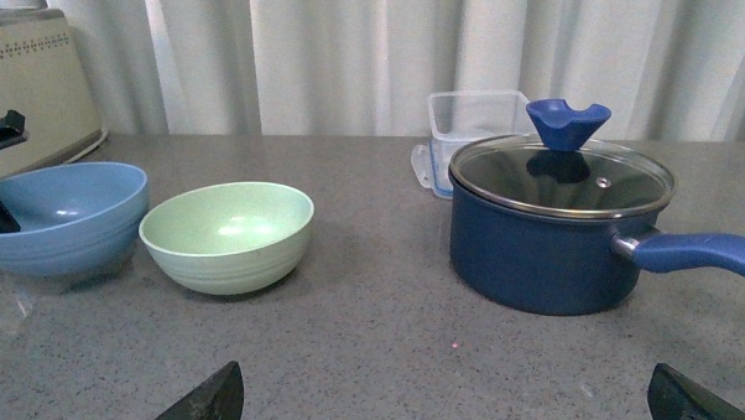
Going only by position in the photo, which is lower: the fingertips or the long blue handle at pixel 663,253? the fingertips
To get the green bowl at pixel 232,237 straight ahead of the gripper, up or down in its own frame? down
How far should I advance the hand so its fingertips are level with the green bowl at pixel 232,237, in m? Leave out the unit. 0.323
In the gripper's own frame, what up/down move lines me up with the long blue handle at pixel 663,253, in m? down by 0.075
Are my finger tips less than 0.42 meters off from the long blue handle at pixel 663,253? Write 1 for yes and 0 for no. 1
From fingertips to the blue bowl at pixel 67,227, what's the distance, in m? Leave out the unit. 0.339
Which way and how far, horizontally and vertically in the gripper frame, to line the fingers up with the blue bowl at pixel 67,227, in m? left by 0.237; down by 0.077
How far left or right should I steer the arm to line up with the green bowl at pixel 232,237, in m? left by 0.158
